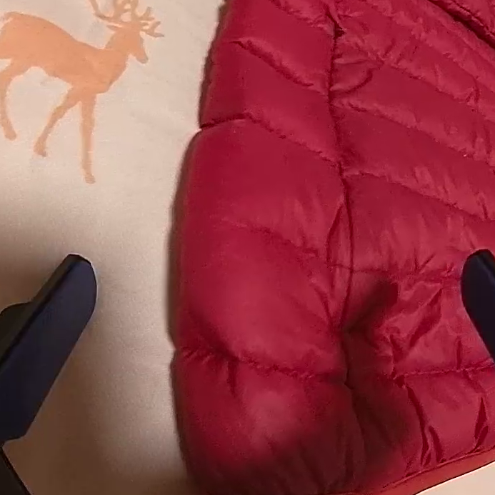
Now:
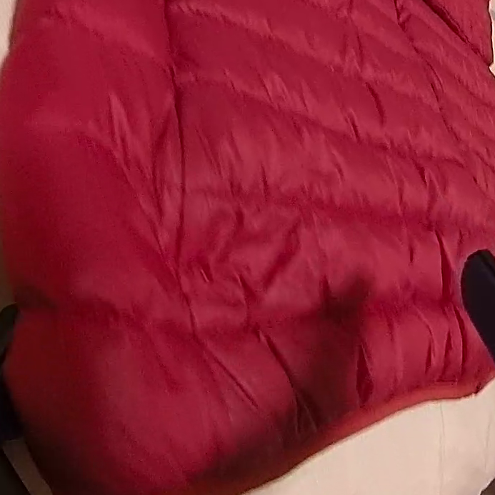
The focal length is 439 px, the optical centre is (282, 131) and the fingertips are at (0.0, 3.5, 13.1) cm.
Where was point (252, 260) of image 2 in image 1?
[401, 324]
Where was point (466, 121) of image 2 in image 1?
out of view
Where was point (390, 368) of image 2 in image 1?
out of view
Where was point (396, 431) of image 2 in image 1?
out of view
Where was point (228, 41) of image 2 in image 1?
[384, 135]
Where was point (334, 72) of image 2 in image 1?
[467, 159]
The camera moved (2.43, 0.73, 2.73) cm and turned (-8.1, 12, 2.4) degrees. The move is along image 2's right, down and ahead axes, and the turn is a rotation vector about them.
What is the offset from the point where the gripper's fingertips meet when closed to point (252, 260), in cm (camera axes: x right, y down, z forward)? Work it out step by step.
In image 1: (401, 324)
Lens distortion: too large to triangulate
Depth ≈ 12.3 cm
Right of the camera = (x − centre x) × depth / focal length = (252 − 282) × 12.3 / 439 = -0.8 cm
Down from the camera = (y − centre y) × depth / focal length = (260 − 131) × 12.3 / 439 = 3.6 cm
From the fingertips = (right, down, depth) − fingertips = (-0.8, 3.6, 12.3) − (0.0, 3.5, 13.1) = (-0.8, 0.1, -0.8) cm
Between the fingers? yes
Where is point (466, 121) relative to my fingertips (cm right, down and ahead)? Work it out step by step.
In image 1: out of view, so can't triangulate
Depth ≈ 30.0 cm
Right of the camera ≈ 13.5 cm
Down from the camera ≈ -0.7 cm
From the fingertips = (right, down, depth) − fingertips = (13.5, -0.7, 30.0) − (0.0, 3.5, 13.1) = (13.5, -4.2, 16.9) cm
Between the fingers? no
